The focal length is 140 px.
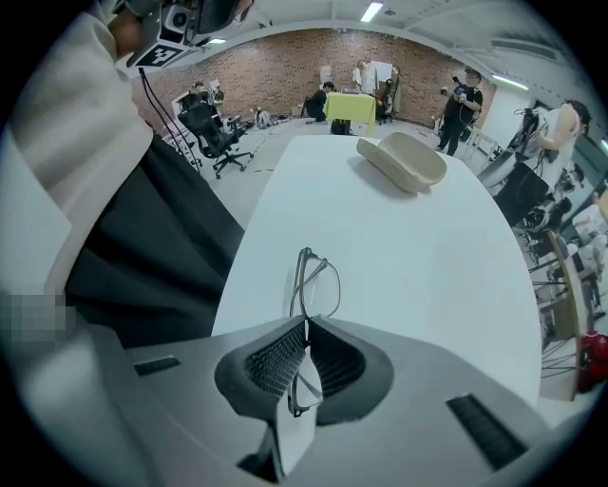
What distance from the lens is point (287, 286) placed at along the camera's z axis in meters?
0.167

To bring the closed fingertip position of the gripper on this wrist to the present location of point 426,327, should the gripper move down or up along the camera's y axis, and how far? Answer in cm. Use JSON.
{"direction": "down", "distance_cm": 4.2}

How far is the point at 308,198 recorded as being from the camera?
237 mm

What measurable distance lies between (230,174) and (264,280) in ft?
7.270

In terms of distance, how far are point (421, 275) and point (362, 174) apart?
0.214 meters

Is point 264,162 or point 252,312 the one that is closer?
point 252,312

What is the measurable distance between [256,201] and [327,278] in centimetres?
148.3

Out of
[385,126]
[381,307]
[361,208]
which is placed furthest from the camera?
[385,126]

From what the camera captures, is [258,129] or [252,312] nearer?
[252,312]

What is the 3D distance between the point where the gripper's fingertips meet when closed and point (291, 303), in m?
0.053

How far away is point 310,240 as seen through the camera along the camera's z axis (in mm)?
196

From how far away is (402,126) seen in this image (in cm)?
262.4

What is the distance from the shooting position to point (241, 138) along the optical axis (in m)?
2.633

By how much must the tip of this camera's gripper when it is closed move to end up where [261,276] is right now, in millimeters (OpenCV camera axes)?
(-52, -15, 70)

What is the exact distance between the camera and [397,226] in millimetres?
195

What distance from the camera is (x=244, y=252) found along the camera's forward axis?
194mm

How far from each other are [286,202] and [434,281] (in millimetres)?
253

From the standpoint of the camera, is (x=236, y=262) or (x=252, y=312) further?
(x=236, y=262)

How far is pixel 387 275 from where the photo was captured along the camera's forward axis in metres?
0.163

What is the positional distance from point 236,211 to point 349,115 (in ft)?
6.359

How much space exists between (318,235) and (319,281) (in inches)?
2.57

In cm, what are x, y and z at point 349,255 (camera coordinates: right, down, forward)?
(5.4, 1.1, 18.1)

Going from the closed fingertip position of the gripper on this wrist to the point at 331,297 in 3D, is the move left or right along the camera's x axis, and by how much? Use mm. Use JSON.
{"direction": "right", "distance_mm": 34}

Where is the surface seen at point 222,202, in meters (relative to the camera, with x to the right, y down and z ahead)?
(-0.991, -0.524, 1.492)

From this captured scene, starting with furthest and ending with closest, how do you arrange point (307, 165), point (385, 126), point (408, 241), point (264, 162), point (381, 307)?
1. point (385, 126)
2. point (264, 162)
3. point (307, 165)
4. point (408, 241)
5. point (381, 307)

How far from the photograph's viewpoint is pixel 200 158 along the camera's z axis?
234.2cm

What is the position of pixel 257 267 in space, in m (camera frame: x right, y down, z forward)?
(-0.066, 0.028, 0.182)
